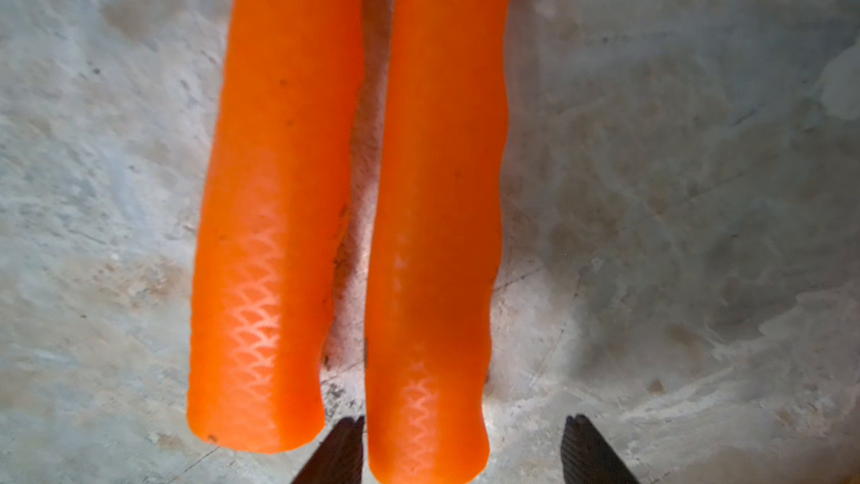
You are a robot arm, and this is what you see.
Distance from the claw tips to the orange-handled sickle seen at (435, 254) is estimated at 5.0 cm.
